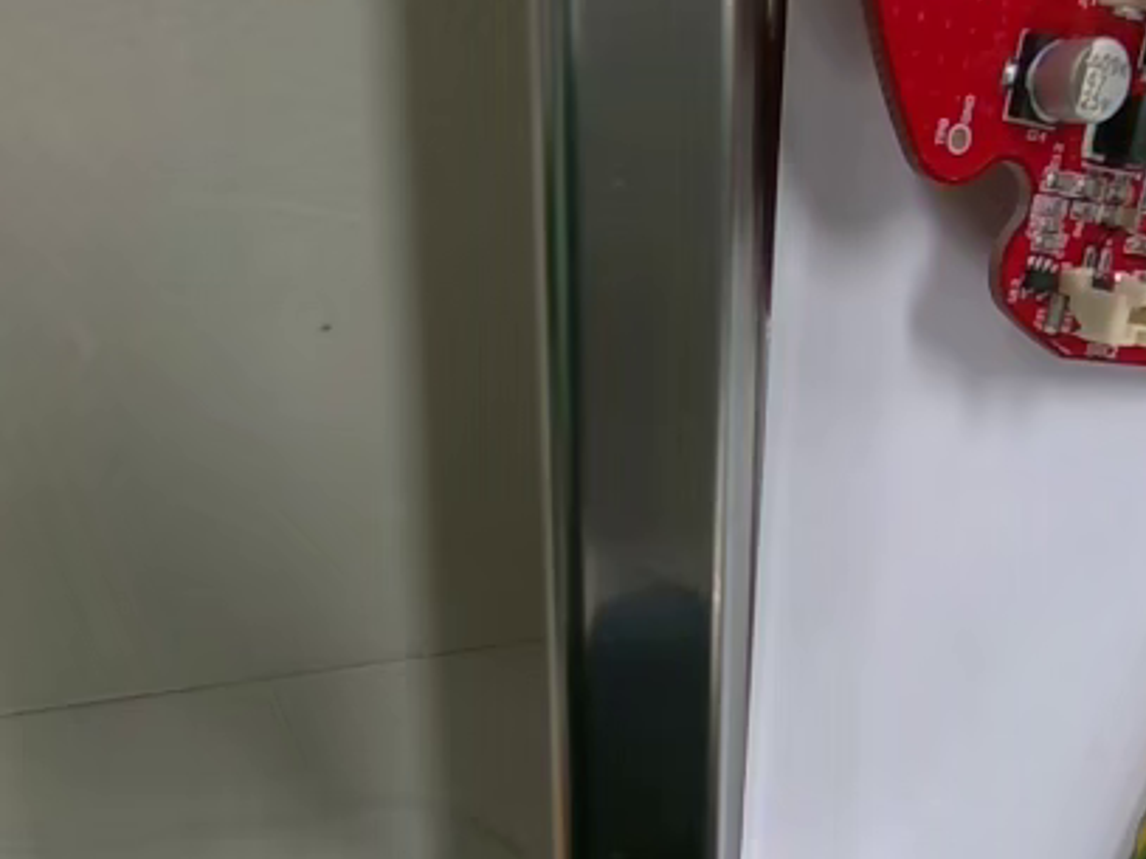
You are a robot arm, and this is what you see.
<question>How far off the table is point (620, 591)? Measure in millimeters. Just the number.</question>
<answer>32</answer>
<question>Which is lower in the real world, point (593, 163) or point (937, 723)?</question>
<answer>point (937, 723)</answer>
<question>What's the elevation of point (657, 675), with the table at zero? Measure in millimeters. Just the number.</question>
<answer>33</answer>
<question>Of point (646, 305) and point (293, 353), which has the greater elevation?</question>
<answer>point (646, 305)</answer>
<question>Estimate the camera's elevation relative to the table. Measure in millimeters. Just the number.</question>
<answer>98</answer>
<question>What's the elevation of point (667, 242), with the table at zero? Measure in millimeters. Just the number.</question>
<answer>31</answer>
